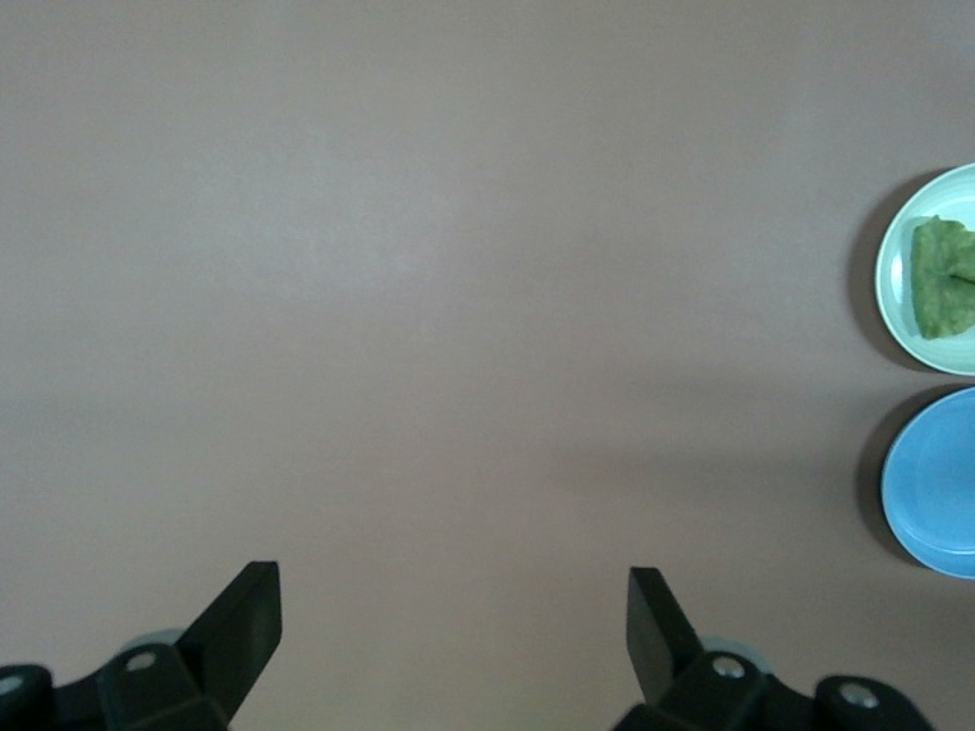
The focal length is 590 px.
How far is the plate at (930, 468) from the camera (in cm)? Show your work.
Actual size ≈ 16.5 cm
Edges: (928, 407), (928, 565)
Size in pixels = 565 - 407 = 158 px
Distance = focal length · actual size / size in pixels = 590 · 16.5 / 158 = 61.6 cm
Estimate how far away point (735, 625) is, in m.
0.632
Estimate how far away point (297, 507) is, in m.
0.635
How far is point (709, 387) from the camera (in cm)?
59.9
